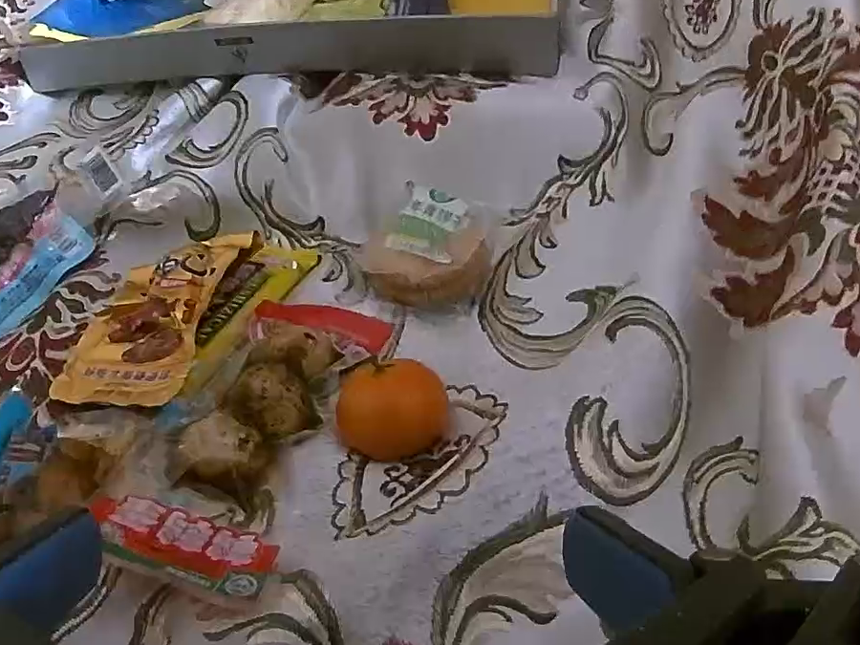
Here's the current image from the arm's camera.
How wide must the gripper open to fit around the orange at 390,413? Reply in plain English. 3.7 cm
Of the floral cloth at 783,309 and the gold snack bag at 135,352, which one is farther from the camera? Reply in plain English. the gold snack bag
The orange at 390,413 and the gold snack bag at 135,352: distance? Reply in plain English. They're about 10.9 cm apart.
